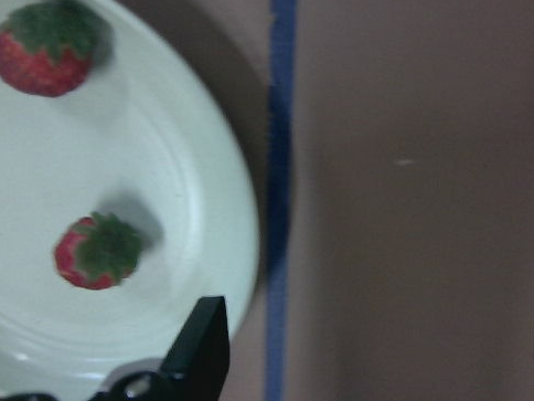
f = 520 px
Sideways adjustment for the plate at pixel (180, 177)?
8 centimeters left, approximately.
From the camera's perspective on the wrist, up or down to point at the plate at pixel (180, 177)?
Up, in the camera frame.
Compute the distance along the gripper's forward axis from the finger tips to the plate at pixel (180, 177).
5 centimeters along the approach axis.
